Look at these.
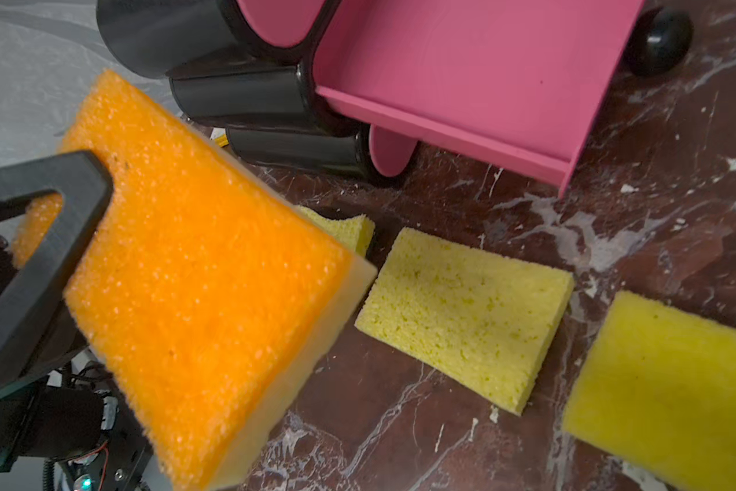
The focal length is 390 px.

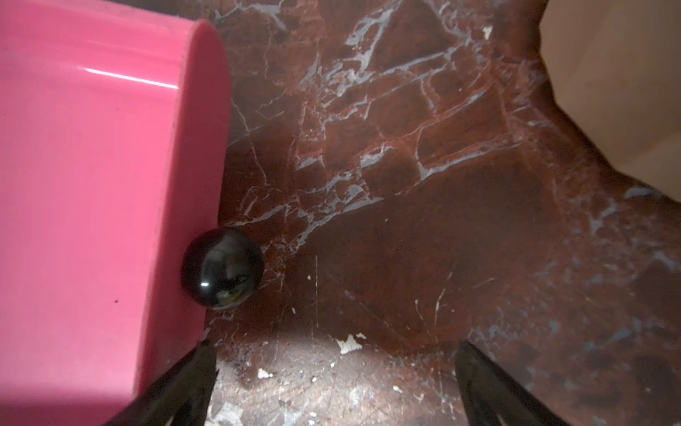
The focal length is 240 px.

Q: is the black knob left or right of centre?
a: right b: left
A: b
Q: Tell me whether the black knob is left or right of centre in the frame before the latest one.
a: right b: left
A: a
